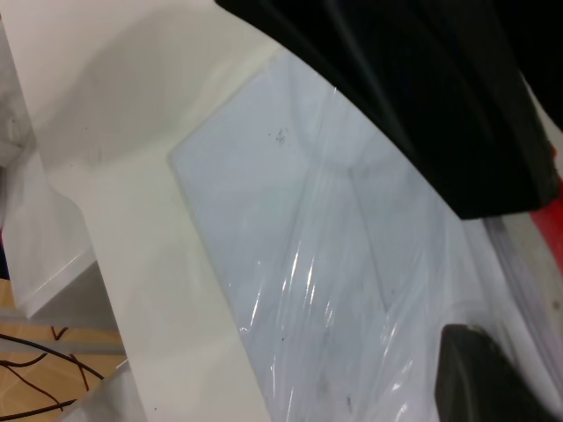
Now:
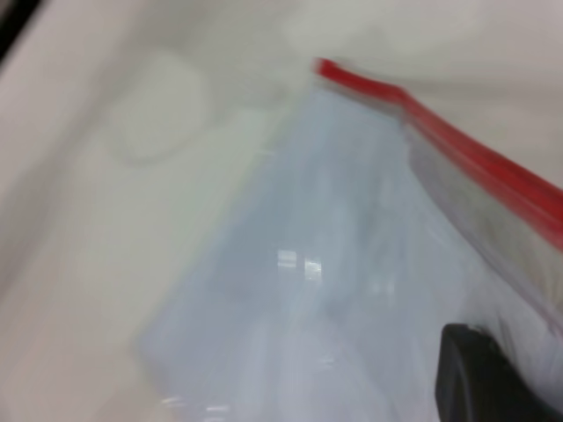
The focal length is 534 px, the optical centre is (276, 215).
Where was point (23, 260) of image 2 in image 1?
[97, 62]
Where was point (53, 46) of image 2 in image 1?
out of view
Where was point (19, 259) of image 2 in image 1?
[93, 60]
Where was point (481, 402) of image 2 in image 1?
on the gripper
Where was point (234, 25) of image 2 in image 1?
out of view
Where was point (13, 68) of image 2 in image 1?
out of view
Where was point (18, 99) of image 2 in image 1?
out of view
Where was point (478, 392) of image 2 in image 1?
on the gripper
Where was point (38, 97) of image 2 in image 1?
out of view
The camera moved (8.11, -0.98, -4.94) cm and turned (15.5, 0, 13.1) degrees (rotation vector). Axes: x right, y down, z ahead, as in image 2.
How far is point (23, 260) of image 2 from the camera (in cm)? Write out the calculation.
Match in image 1: (97, 62)
Lens distortion: small
With the camera's turn undone = (97, 62) rotated by (-15.5, 0, -13.1) degrees = (89, 252)
Disparity in x = 89 - 23 = 66 px
Pixels from centre = 89 - 276 = -187 px
Depth = (focal length × move right - pixels from centre × move ahead) / disparity = (534 × 8.11 - (-187) × (-4.94)) / 66 = (4330.74 - 923.78) / 66 = 3406.96 / 66 = 51.6 cm
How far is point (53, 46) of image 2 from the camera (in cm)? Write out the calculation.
Match in image 1: out of view, so can't triangulate
Estimated depth ≈ 62.4 cm
